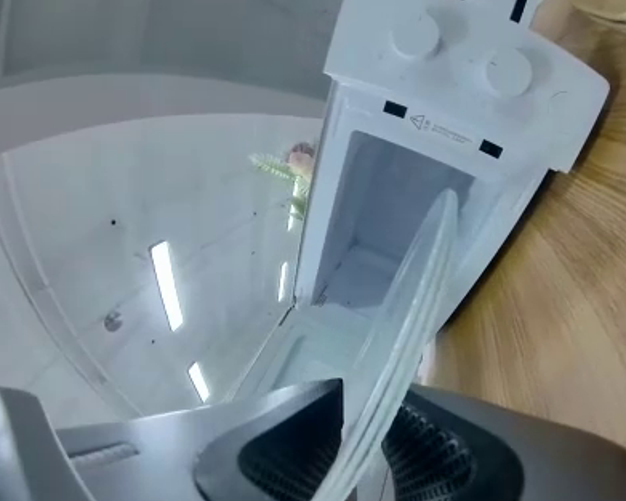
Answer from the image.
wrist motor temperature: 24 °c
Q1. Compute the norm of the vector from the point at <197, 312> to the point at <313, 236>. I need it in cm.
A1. 437.0

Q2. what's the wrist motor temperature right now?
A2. the wrist motor is at 24 °c.

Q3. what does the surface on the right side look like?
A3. light brown wood grain

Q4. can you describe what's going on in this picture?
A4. a gripper is holding a clear glass disc by its edge, right in front of the open cavity of a white microwave with two round knobs. there's a wood-grain surface on the right, and long bright lights and a bit of greenery show up on the left.

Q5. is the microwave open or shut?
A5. the microwave is open.

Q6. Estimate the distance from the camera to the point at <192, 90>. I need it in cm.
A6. 122.5

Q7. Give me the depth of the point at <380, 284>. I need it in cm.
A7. 50.2

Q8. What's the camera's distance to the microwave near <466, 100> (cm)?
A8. 15.3

